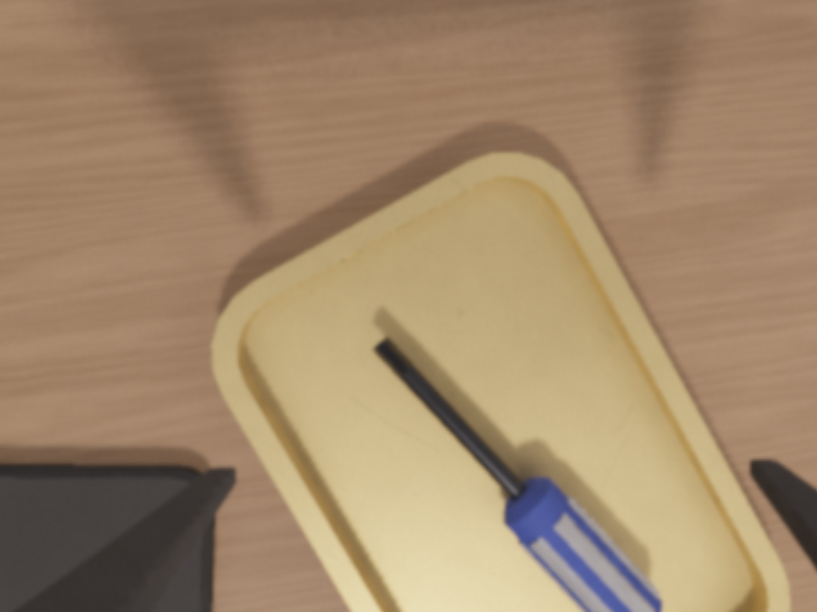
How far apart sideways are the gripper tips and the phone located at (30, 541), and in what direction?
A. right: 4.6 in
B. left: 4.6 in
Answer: B.
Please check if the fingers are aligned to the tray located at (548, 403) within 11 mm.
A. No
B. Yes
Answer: A.
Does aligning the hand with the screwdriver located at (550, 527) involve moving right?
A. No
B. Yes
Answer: B.
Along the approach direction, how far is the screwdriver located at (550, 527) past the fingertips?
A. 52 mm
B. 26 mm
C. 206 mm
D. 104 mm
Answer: A.
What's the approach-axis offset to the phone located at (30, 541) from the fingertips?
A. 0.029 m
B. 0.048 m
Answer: B.
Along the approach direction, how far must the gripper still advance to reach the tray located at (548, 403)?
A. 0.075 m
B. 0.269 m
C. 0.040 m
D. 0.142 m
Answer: A.
